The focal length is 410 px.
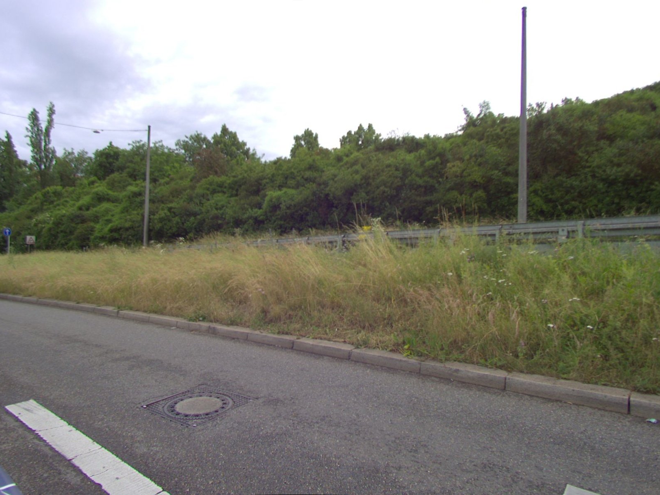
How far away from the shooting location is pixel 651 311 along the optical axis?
14.8 feet

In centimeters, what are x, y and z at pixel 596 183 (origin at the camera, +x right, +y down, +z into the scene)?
(1204, -281, 1964)

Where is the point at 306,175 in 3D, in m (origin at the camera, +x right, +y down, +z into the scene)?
(-1.91, -5.61, 33.01)

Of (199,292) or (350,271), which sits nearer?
(350,271)

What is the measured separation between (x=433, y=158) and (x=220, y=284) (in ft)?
64.8

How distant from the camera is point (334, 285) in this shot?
24.2ft

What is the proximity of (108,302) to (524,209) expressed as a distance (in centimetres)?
1814

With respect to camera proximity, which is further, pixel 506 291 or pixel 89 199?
pixel 89 199

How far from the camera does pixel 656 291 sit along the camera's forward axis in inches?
196

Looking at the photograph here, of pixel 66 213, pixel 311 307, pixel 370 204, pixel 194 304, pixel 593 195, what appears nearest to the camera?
pixel 311 307

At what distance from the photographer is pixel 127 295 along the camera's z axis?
9.96 m

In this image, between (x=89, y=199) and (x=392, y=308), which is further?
(x=89, y=199)

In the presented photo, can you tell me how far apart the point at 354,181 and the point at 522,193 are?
9.81 m

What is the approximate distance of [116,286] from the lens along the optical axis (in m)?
9.85

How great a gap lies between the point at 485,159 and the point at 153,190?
112 feet

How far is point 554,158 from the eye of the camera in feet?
74.8

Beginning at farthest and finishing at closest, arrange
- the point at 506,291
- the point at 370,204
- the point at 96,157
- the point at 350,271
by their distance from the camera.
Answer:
the point at 96,157 > the point at 370,204 > the point at 350,271 > the point at 506,291

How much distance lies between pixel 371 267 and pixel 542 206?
17.0 meters

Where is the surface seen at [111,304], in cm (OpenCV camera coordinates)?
(-553, 141, 1003)

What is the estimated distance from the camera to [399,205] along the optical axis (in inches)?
1003

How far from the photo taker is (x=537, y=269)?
6540 millimetres

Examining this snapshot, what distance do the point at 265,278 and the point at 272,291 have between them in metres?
0.36

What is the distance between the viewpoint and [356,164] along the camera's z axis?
32.5 m
